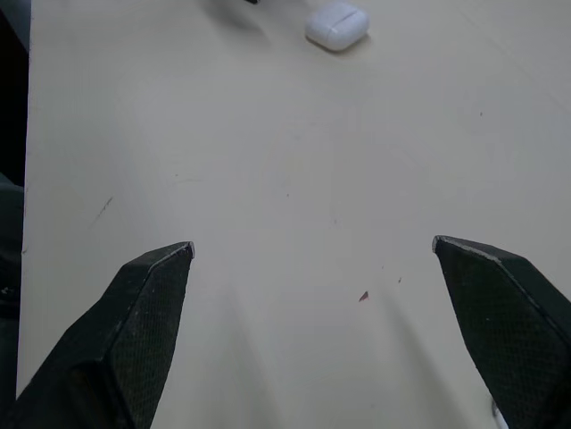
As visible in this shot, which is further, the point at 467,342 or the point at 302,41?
the point at 302,41

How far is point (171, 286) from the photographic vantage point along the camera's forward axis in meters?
0.085

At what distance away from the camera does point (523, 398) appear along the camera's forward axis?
6.6cm

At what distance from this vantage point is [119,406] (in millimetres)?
60

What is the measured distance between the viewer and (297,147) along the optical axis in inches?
9.26

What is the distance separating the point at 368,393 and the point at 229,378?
0.202 feet

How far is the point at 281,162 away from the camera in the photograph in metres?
0.227

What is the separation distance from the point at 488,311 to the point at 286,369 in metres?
0.104

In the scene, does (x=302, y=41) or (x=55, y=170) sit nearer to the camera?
(x=55, y=170)

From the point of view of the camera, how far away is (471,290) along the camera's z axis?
8.4 cm

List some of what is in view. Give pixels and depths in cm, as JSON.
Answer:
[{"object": "case", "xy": [338, 24], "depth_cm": 27.6}]

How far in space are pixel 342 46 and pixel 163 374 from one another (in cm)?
27.6

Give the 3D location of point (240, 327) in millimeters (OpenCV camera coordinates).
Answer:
(-22, 52, 166)

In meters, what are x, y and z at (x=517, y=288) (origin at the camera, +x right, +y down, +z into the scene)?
(0.045, 0.014, 0.067)

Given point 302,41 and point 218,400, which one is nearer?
point 218,400

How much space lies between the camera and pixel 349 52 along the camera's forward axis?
0.300 metres

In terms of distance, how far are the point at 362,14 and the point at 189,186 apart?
0.660 feet

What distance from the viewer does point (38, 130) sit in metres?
0.228
